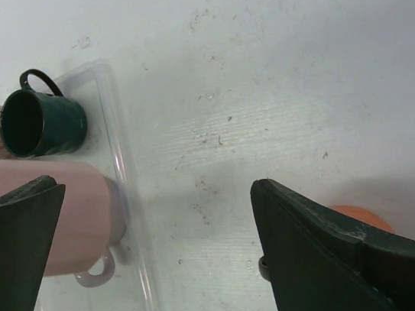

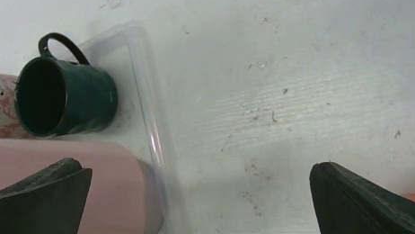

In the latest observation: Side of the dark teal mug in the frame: left.
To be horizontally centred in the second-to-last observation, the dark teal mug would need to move right.
